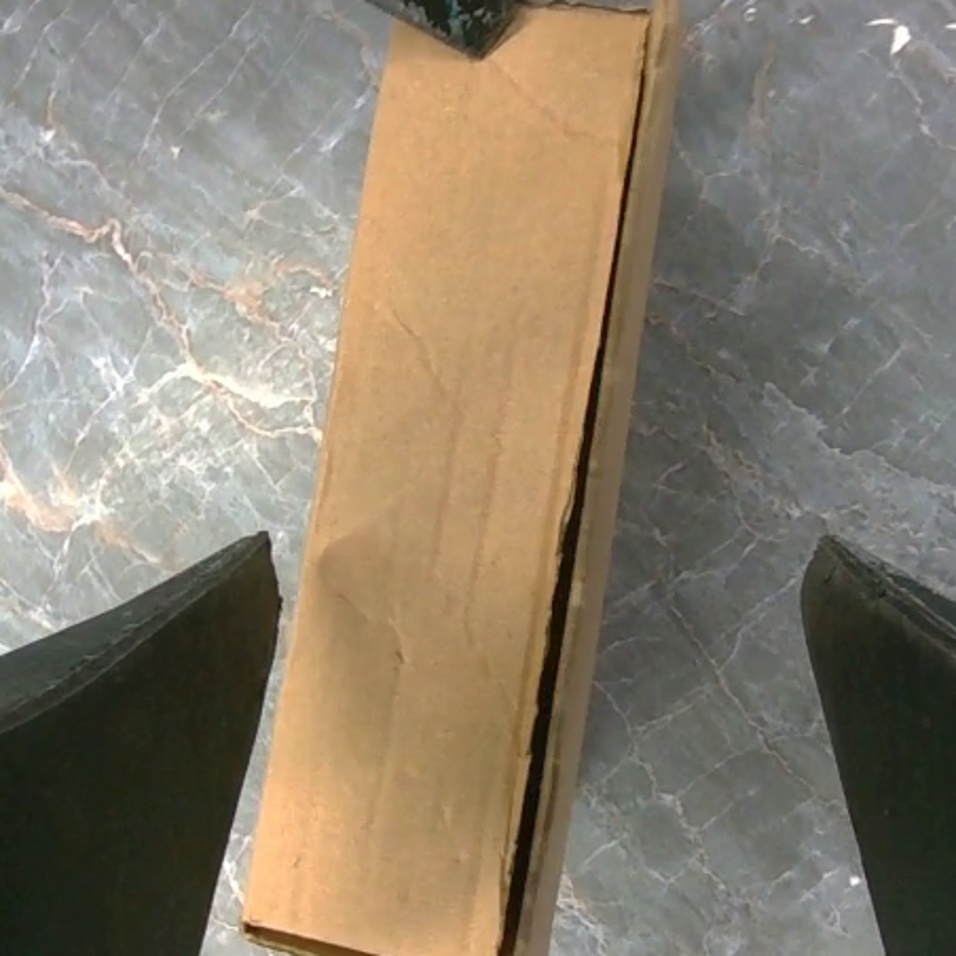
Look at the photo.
the box at pixel x=493, y=320 distance (gripper tips):
4 centimetres.
